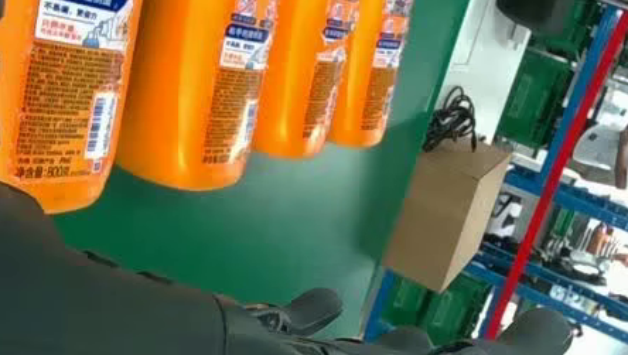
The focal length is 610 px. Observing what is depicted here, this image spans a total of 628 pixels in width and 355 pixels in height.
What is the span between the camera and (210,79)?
14.44 inches

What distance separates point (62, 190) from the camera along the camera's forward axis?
29.8 cm

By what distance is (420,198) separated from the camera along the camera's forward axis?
97.7 cm

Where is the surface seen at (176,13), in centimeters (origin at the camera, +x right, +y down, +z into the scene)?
(-7.3, -8.9, 34.9)

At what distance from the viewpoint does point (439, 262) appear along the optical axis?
99.6 centimetres

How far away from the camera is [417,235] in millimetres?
997

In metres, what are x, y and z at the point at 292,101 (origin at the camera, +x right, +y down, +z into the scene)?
(-0.014, -0.056, 0.455)

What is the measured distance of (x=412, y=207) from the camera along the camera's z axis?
98.7cm

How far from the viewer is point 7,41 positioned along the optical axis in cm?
26.0

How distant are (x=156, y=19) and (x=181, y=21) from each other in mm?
13

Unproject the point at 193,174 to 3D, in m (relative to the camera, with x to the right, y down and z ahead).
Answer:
(-0.071, -0.002, 0.384)

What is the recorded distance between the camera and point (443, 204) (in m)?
0.96

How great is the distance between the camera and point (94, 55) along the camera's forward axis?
0.29m
